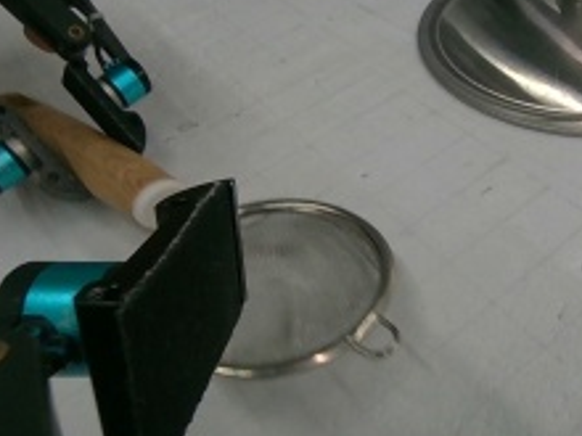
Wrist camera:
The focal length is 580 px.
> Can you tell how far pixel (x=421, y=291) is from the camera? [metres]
Approx. 0.172 m
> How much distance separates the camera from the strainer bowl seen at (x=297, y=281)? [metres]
Approx. 0.185 m
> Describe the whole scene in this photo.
Black robotic gripper fingers with teal parts reach in from the left, near a mesh strainer with a wooden handle. The strainer lies on a light grey surface. Part of a shiny, rounded metal object is visible in the upper right corner.
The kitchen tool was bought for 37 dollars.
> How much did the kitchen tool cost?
37 dollars
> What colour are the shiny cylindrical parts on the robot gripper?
Bright blue-teal
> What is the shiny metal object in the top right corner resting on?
A pale grey surface
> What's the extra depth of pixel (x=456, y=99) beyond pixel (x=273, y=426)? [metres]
Approx. 0.072 m
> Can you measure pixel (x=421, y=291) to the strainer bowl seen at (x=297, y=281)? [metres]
Approx. 0.039 m
